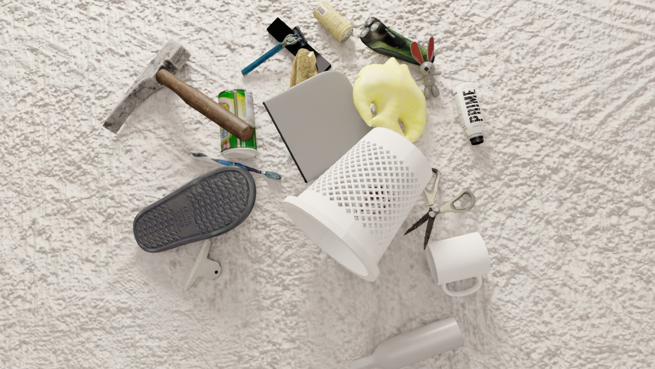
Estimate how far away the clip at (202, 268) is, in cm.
87.0
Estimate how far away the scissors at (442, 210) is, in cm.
84.5
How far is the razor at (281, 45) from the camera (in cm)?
92.0
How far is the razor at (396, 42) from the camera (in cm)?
89.5
